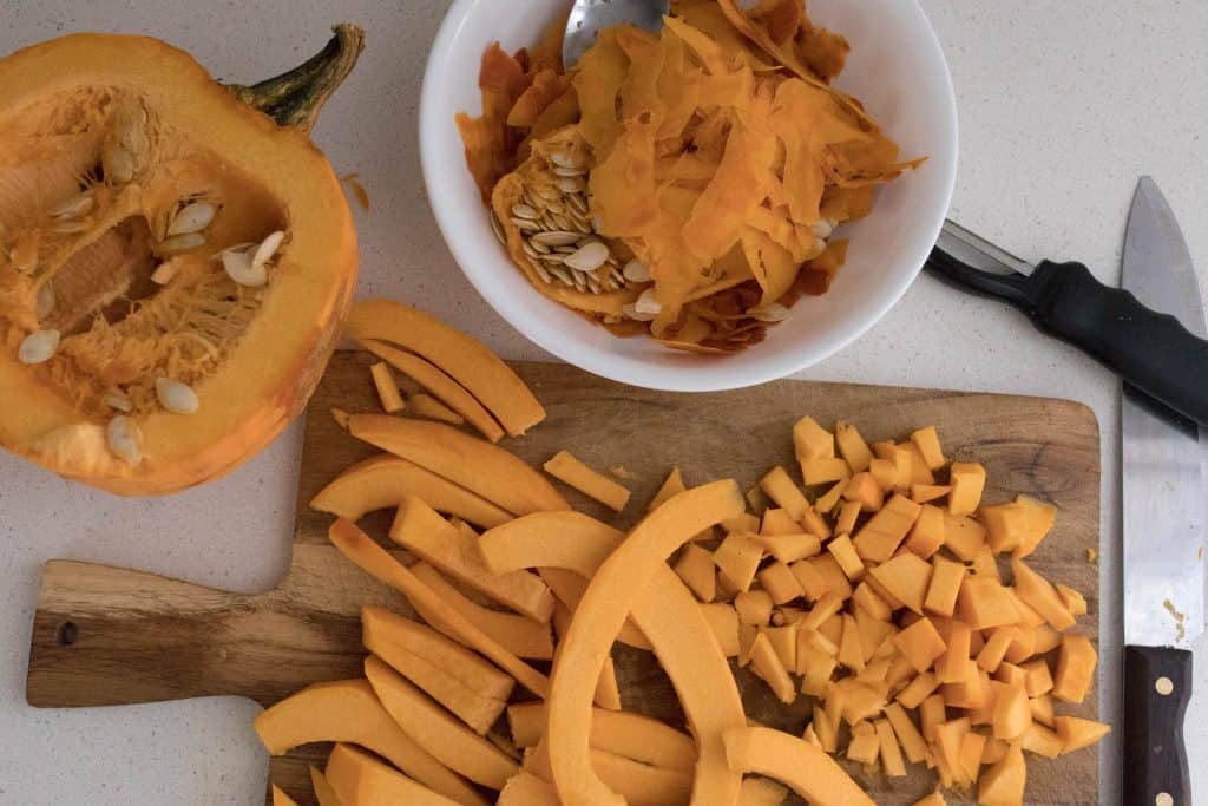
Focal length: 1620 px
How far away does the spot at <210, 142> sit from the point where this was shot? Report lengths in inches. 22.3 in
How far away from the viewer does the spot at <35, 549> sit? Report lengths in inches. 26.0 in
I need to know if the curved pumpkin rind strip at pixel <432, 601> is closer than 50 in to the camera. (Y/N) Y
Work out how far the spot at <35, 549> is from the diced pumpkin cube at pixel <1041, 596>. Report lengths in inches. 16.1 in
Camera distance of the diced pumpkin cube at pixel <1041, 596>? Report lengths in inches. 25.9 in
depth from camera for the spot at <1176, 294>
Report lengths in inches. 26.8 in
